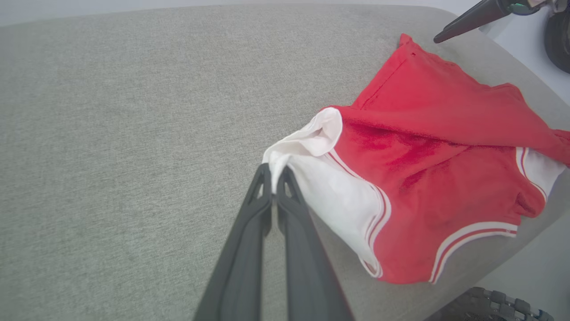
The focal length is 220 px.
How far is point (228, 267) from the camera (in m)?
0.058
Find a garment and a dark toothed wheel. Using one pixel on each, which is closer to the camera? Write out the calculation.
Garment: at (424, 164), depth ≈ 23.1 cm
Dark toothed wheel: at (482, 304), depth ≈ 39.2 cm
Compare the depths: 23.1 < 39.2
Closer: garment
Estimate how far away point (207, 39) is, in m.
0.296
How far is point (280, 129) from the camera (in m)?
0.230
